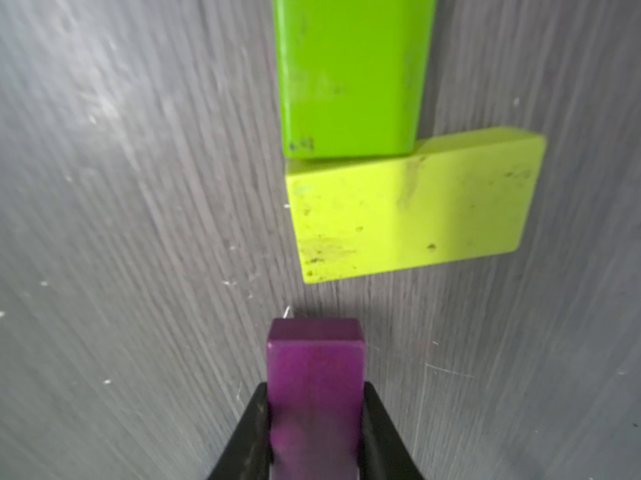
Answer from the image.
Input: Work out how far the lime block located at (414, 204) is from the camera's viewpoint.
Output: The depth is 63 mm.
Input: Measure the straight-line distance from the lime block located at (414, 204) to the green block located at (353, 78).
Output: I'd say 29 mm.
Input: Need depth of the green block located at (353, 78) from the camera.
Output: Roughly 54 mm from the viewpoint.
Input: Compute the depth of the surface at (57, 86) in camera coordinates.
Output: 61 mm.
Input: Which would the camera see as farther away: the purple block located at (316, 357) or the surface at (572, 281)?
Output: The surface at (572, 281) is further away.
